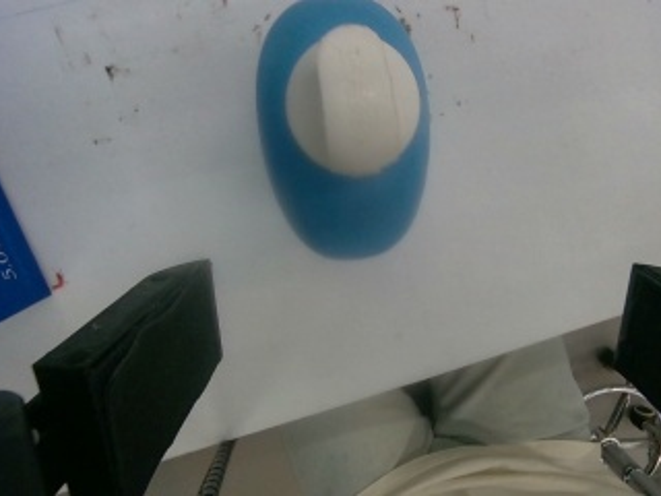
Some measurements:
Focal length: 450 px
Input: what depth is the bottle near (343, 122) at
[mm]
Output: The camera is 104 mm from the bottle near (343, 122).
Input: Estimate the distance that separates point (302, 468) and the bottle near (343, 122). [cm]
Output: I'd say 47.0 cm.
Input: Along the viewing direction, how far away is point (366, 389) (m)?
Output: Maybe 0.329 m.
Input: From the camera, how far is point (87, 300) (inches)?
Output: It's 12.0 in away.
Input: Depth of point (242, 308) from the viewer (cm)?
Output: The camera is 31.2 cm from point (242, 308).
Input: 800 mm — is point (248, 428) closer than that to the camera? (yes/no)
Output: Yes.
